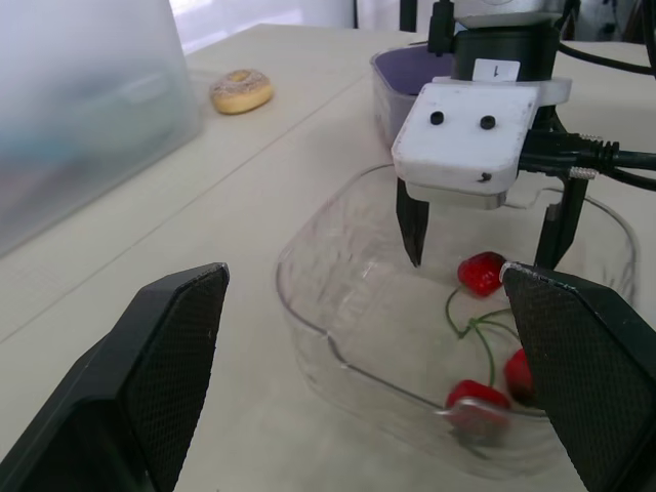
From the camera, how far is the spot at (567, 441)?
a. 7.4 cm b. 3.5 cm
a
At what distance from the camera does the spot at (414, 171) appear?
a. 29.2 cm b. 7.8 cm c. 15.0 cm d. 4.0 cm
c
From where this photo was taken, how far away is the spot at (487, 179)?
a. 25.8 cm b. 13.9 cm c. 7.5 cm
b
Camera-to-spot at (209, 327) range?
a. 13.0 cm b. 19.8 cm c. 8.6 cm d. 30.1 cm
c
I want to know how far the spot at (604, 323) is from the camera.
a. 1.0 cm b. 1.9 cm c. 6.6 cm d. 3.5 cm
c
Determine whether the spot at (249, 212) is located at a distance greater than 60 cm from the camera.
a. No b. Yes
a
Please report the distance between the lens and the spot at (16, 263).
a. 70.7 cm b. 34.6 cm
b
